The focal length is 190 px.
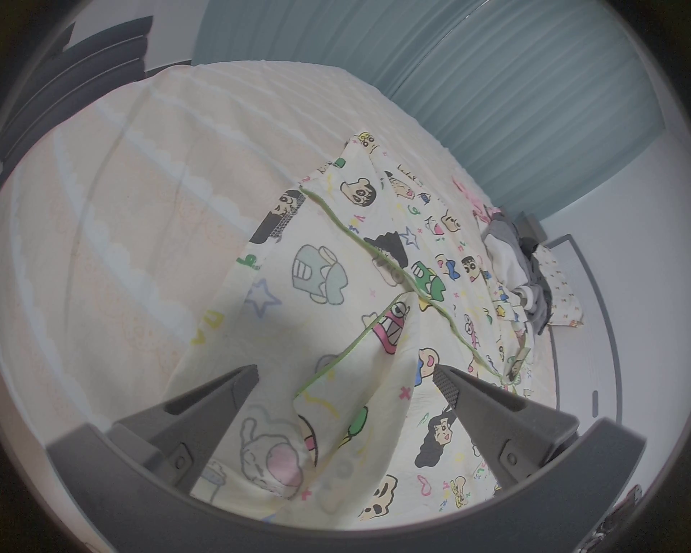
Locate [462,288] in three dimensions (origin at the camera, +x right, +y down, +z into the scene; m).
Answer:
(0.165, 0.017, 0.235)

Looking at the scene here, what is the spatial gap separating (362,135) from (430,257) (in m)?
0.228

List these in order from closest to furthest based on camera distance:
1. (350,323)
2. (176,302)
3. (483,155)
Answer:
1. (176,302)
2. (350,323)
3. (483,155)

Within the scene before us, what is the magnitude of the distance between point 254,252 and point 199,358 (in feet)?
0.229

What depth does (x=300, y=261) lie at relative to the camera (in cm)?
12.8

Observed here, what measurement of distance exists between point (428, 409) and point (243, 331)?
15.5 cm

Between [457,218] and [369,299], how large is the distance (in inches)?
14.53

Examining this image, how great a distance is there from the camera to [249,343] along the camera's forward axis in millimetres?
88

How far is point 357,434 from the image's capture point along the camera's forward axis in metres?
0.087

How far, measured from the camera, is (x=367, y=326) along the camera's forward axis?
0.132 metres

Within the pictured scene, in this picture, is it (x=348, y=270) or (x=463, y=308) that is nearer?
(x=348, y=270)

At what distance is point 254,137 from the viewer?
0.160 meters

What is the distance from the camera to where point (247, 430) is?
6.9 centimetres

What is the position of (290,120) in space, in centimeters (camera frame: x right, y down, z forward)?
(-7.5, -21.9, 20.8)

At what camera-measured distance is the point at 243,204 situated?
126 millimetres

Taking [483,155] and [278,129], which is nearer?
[278,129]

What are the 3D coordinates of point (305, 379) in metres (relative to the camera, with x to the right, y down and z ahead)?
(-0.022, 0.057, 0.095)

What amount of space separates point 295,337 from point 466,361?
7.66 inches

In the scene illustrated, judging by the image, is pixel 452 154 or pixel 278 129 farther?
pixel 452 154

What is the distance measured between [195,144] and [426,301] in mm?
266

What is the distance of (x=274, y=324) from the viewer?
0.326 ft

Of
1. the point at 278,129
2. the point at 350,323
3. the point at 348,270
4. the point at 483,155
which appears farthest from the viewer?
the point at 483,155

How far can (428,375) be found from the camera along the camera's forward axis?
14.4cm
